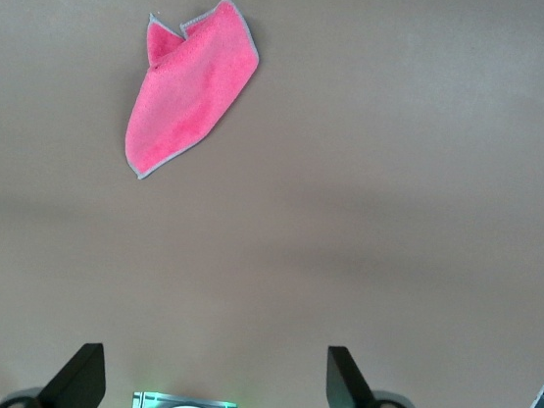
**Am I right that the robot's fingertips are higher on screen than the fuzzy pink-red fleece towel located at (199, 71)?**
no

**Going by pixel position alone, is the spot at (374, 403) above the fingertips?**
no

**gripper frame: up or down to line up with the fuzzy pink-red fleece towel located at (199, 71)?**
up

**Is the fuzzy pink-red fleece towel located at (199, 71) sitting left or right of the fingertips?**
left

